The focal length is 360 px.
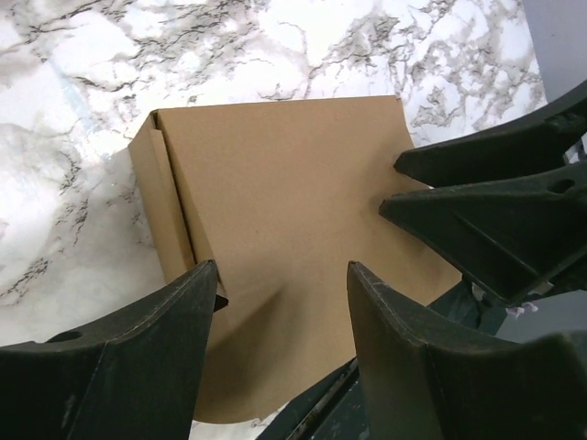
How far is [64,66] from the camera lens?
0.600ft

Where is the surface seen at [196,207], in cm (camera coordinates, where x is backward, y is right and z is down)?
(-15.3, -4.2, -0.7)

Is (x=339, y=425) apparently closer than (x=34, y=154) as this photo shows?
No

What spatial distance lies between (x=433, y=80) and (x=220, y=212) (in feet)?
1.023

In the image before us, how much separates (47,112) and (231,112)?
93 mm

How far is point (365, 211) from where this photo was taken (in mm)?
210

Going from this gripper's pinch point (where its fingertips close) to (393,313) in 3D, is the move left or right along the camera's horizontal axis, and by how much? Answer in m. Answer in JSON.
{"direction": "right", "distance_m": 0.031}

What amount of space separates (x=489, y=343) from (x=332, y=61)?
0.271 metres

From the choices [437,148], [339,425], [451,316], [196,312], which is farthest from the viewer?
[451,316]

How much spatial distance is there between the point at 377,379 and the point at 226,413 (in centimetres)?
7.8

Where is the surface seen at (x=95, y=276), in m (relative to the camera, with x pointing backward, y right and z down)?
(-0.190, -0.107, 0.028)

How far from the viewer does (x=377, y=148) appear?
0.231 m

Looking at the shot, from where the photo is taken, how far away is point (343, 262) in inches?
7.48

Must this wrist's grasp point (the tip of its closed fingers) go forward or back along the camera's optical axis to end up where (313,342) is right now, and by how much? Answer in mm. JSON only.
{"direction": "forward", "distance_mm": 19}

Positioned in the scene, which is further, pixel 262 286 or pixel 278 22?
pixel 278 22

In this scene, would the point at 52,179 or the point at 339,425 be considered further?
the point at 339,425

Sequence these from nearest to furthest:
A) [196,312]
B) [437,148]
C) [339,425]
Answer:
1. [196,312]
2. [437,148]
3. [339,425]

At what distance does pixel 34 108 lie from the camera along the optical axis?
0.576ft

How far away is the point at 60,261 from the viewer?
0.181 meters

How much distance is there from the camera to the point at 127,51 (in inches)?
7.91

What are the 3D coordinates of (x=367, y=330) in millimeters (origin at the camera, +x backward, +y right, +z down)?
(-110, 22, 32)

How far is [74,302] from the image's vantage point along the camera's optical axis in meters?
0.184

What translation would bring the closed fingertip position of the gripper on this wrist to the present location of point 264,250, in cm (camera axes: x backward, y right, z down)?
(-1.6, -0.8, -0.7)

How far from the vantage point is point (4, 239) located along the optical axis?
6.61 inches

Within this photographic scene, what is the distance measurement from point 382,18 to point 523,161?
0.662 ft

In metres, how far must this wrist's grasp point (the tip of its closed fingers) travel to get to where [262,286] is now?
0.016

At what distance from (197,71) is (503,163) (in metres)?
0.195
